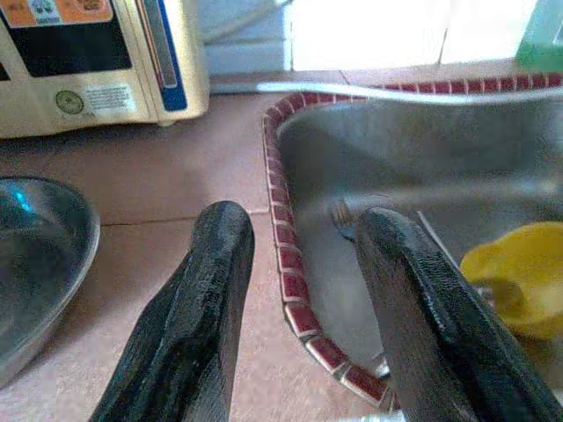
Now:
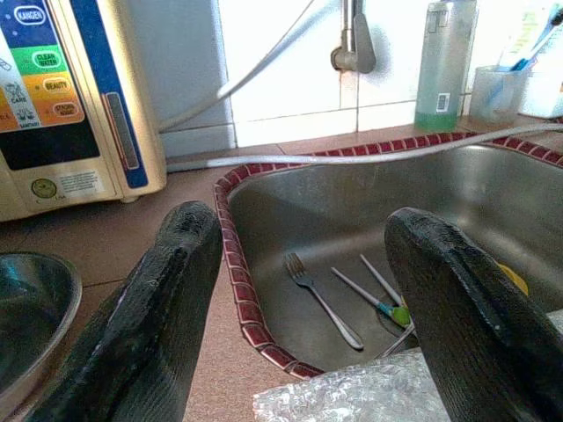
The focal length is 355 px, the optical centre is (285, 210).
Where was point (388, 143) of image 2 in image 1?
[478, 81]
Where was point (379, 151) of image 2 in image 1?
[465, 90]
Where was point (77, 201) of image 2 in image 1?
[107, 121]
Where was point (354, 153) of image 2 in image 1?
[433, 90]
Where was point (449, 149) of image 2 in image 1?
[556, 95]
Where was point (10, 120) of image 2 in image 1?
[25, 13]
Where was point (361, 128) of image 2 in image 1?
[445, 59]
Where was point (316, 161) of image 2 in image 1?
[385, 96]
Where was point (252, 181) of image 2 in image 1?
[306, 113]
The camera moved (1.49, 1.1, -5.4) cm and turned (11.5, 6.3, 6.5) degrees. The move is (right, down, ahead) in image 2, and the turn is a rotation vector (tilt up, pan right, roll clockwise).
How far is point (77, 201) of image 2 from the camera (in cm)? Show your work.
Match in image 1: (107, 121)
Lens distortion: small
Without the rotation = (107, 121) rotated by (-11.5, -6.3, -6.5) degrees = (55, 214)
Shift in x = 55 - 77 = -22 px
Pixels from centre = 55 - 285 = -230 px
Depth = (focal length * move right - pixels from centre * move ahead) / shift = (355 * 1.49 - (-230) * (-5.4)) / (-22) = (528.95 - 1242) / (-22) = -713.05 / (-22) = 32.4 cm
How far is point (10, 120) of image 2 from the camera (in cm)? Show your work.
Match in image 1: (25, 13)
Lens distortion: small
Without the rotation = (25, 13) rotated by (-11.5, -6.3, -6.5) degrees = (-33, 117)
Shift in x = -33 - 10 = -43 px
Pixels from centre = -33 - 285 = -318 px
Depth = (focal length * move right - pixels from centre * move ahead) / shift = (355 * 1.49 - (-318) * (-5.4)) / (-43) = (528.95 - 1717.2) / (-43) = -1188.25 / (-43) = 27.6 cm
